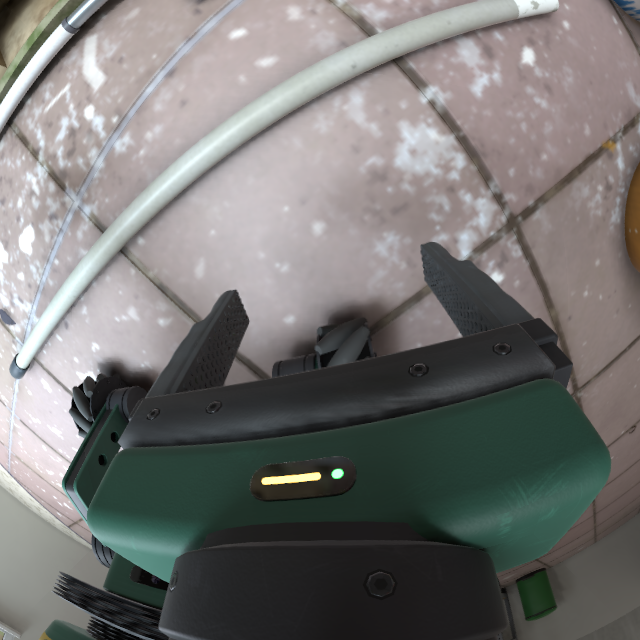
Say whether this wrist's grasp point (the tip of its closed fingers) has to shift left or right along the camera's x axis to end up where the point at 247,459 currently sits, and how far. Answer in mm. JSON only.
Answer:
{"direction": "left", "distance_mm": 20}

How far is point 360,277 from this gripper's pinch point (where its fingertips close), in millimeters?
195

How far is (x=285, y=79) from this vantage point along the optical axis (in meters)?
0.26

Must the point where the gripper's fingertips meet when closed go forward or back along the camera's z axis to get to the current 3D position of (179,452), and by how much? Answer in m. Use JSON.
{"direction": "back", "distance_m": 0.122}

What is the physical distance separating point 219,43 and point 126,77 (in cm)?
12.2

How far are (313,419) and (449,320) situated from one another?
0.38 meters

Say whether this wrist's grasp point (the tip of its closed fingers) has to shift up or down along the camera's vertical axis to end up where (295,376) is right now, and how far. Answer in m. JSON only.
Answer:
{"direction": "down", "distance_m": 0.035}

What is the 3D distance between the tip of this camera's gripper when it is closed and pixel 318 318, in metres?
0.22

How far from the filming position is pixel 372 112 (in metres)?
0.28

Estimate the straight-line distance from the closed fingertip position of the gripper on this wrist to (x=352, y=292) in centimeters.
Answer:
20.1

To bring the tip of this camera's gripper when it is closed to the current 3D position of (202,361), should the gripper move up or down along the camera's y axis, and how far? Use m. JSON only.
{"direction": "down", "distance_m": 0.039}

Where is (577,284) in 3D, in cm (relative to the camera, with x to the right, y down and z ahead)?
(38.7, -5.3, 36.3)

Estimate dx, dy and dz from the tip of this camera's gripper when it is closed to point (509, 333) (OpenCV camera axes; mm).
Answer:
(40, 24, -116)

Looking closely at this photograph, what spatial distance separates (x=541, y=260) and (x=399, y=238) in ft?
0.68

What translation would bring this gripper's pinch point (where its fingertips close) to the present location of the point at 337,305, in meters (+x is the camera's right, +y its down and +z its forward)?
(0.015, 0.003, 0.207)

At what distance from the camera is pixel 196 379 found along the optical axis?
4.75 inches

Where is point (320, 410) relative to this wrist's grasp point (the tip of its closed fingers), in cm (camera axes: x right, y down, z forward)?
(-0.6, 4.0, -11.9)

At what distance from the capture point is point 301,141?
29.7 cm

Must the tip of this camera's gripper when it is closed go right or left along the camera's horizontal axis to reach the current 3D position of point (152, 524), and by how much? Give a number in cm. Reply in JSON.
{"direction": "left", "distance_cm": 3.8}

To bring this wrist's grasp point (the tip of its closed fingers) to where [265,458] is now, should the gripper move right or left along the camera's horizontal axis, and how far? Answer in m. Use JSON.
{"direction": "left", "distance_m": 0.017}
